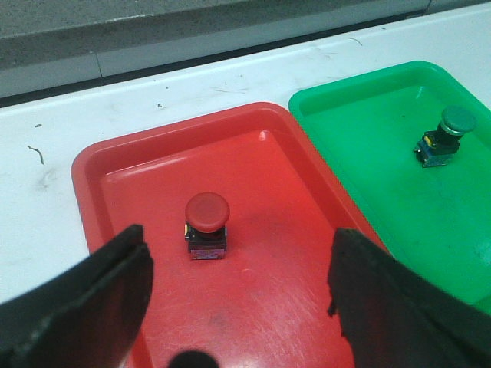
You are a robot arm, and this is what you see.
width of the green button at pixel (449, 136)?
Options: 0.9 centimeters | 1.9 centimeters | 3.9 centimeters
3.9 centimeters
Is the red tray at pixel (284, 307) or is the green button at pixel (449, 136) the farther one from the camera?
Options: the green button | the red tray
the green button
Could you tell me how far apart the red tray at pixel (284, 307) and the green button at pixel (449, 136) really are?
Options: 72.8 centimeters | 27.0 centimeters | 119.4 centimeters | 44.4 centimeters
27.0 centimeters
